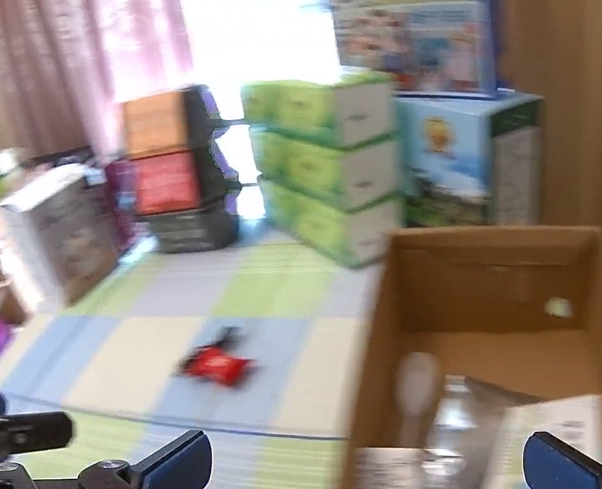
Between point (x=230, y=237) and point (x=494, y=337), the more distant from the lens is point (x=230, y=237).
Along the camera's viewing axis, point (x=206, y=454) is 0.11 m out.
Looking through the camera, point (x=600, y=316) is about 0.39 m away.
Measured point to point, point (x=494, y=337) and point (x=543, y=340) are 0.05 m apart.
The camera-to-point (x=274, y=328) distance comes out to 0.57 m.
